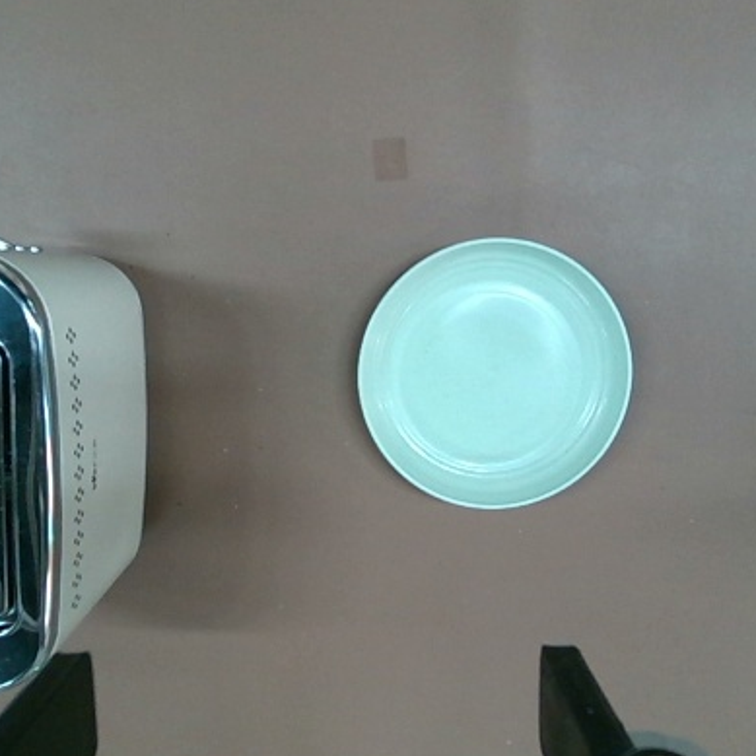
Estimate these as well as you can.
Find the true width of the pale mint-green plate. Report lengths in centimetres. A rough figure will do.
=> 20 cm.
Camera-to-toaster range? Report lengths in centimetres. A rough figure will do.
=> 39 cm.
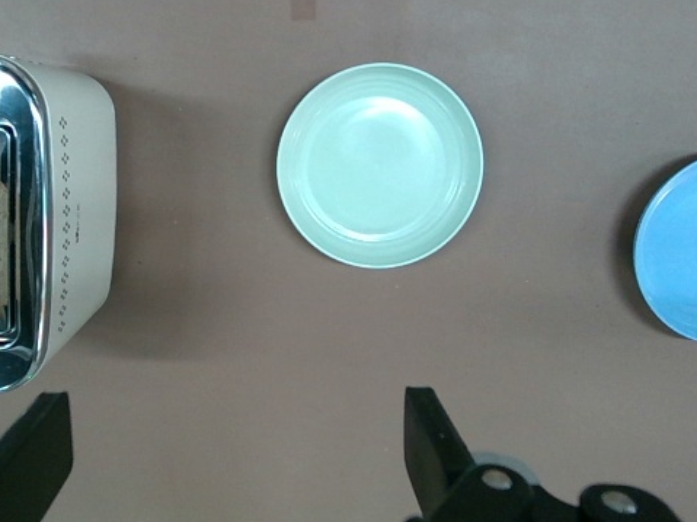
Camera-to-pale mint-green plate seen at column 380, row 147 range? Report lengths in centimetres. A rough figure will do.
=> 55 cm.
